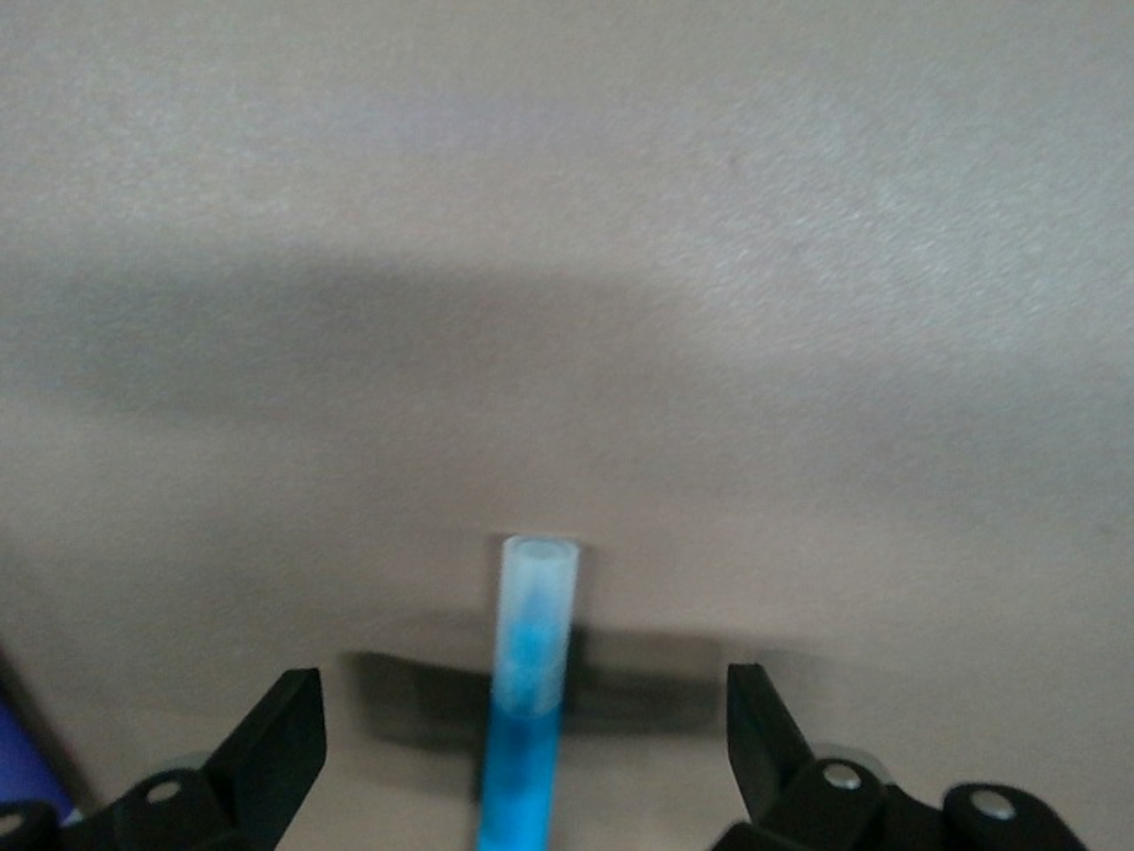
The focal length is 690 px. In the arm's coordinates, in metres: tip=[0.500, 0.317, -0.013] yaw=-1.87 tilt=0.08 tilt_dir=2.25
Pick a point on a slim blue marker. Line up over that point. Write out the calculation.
Slim blue marker: pixel (528, 711)
Where the gripper would land: (526, 678)
Offset right in the image ≈ 0.003 m
Offset up in the image ≈ 0.007 m (measured parallel to the ground, though from here the point appears below the landing spot)
Image right, in the arm's axes = (cos(yaw), sin(yaw)) = (cos(-1.87), sin(-1.87)) = (-0.295, -0.956)
Image up, in the arm's axes = (-sin(yaw), cos(yaw)) = (0.956, -0.295)
Move = offset right × image right + offset up × image up = 0.003 × (-0.295, -0.956) + 0.007 × (0.956, -0.295) = (0.006, -0.005) m
Target = tip + move = (0.500, 0.317) + (0.006, -0.005) = (0.506, 0.312) m
Length of the move = √(0.006² + (-0.005)²) = 0.008 m
Lined up already (within 0.02 m)? 0.008 < 0.02, so yes
